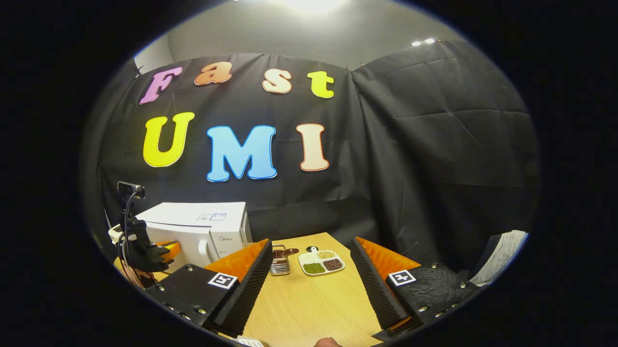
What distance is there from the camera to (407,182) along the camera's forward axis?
724 mm

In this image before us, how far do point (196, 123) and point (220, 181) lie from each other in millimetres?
368

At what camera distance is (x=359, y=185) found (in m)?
0.89

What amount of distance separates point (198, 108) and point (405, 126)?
111.1 centimetres

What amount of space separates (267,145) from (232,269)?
0.73 meters

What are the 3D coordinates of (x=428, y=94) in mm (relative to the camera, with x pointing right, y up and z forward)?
(611, 485, 522)

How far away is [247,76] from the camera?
686 mm

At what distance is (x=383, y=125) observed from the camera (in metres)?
0.82

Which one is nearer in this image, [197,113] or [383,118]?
[197,113]

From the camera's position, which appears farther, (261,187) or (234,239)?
(261,187)

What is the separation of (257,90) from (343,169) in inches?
28.44

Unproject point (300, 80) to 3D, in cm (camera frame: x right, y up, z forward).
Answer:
(-6.5, 71.2, 82.6)

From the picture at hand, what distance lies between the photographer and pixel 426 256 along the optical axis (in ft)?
1.91

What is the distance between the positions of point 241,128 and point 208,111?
226 mm

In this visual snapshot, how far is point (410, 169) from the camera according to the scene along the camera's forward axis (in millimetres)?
713

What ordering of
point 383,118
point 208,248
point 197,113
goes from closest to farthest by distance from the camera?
point 208,248, point 197,113, point 383,118

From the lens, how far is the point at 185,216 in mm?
358

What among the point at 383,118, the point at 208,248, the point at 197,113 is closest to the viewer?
the point at 208,248

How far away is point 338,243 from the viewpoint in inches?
25.35

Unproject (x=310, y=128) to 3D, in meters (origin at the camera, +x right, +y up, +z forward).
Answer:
(-0.002, 0.309, 0.835)

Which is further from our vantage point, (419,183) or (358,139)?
(358,139)

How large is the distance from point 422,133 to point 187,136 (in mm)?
1181

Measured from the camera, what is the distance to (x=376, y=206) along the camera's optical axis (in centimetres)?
85.7
